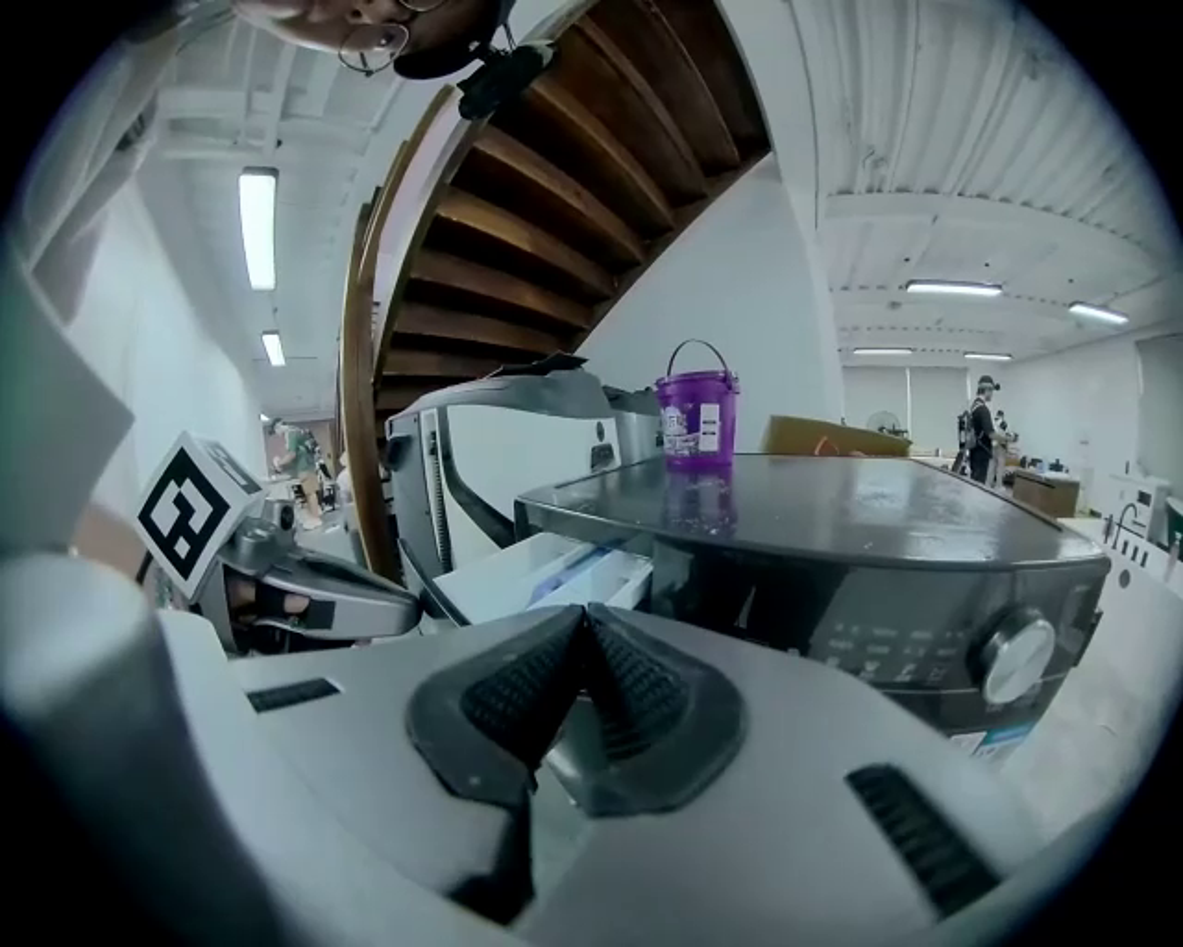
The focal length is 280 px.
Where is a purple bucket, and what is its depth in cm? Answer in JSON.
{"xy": [697, 418], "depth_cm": 48.0}
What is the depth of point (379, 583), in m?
0.155
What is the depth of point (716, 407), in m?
0.471
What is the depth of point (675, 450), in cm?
52.3
